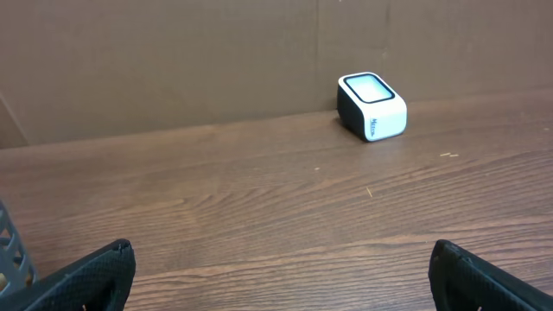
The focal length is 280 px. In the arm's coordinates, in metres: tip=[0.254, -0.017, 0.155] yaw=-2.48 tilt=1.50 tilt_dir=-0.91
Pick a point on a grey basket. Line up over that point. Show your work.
Grey basket: at (18, 271)
Going straight down, the gripper lands: below the image
Gap right in the image ≈ -0.221 m
Gap up in the image ≈ 0.086 m
Image right, in the arm's axes = (cos(yaw), sin(yaw)) = (cos(-2.48), sin(-2.48)) = (-0.789, -0.614)
Image up, in the arm's axes = (-sin(yaw), cos(yaw)) = (0.614, -0.789)
Move = gap right × image right + gap up × image up = -0.221 × (-0.789, -0.614) + 0.086 × (0.614, -0.789) = (0.227, 0.068) m
New position = tip + move = (0.254, -0.017) + (0.227, 0.068) = (0.481, 0.051) m
Distance to move = √(0.227² + 0.068²) = 0.237 m
Lined up to begin with (within 0.02 m)? 0.237 ≥ 0.02, so no
